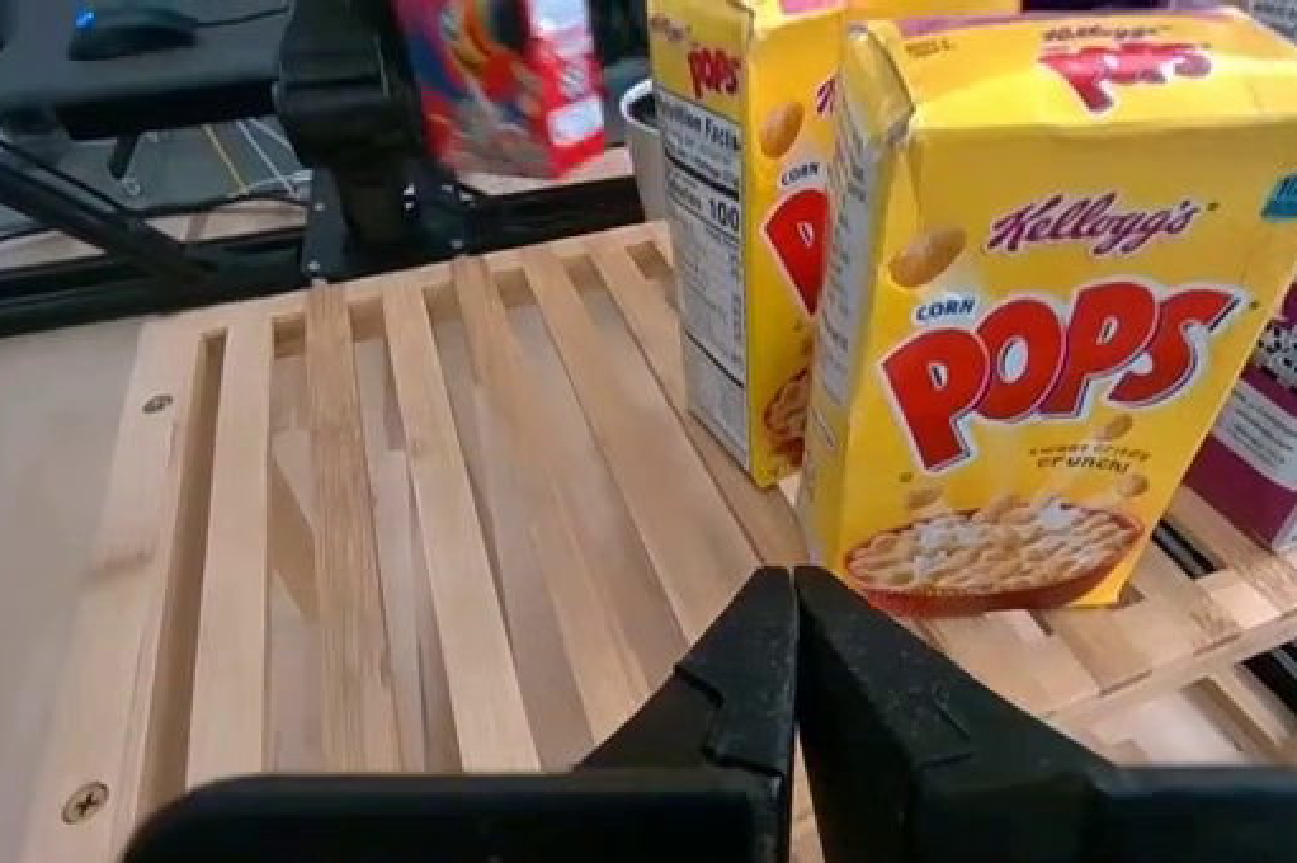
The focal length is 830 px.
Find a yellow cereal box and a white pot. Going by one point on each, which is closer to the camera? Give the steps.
Yellow cereal box: at (1092, 166), depth: about 12.0 cm
White pot: at (640, 161), depth: about 53.8 cm
Depths: 12.0 < 53.8
Answer: yellow cereal box
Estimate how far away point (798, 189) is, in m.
0.180
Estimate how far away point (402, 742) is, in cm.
18.1
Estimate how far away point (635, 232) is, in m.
0.348
